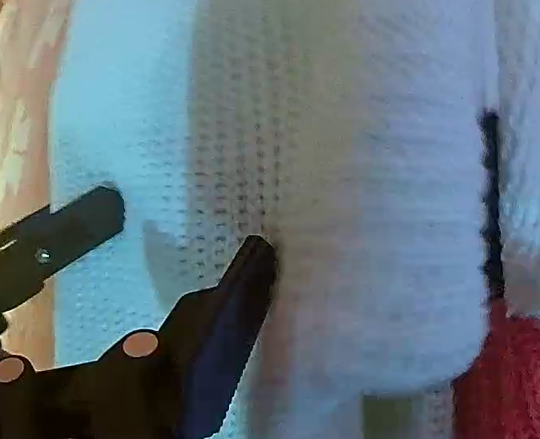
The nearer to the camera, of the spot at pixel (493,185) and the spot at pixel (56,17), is the spot at pixel (493,185).
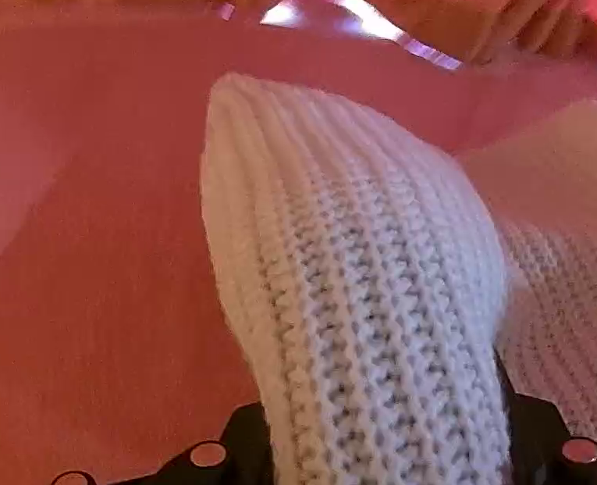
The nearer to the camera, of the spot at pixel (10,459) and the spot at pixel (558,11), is the spot at pixel (10,459).
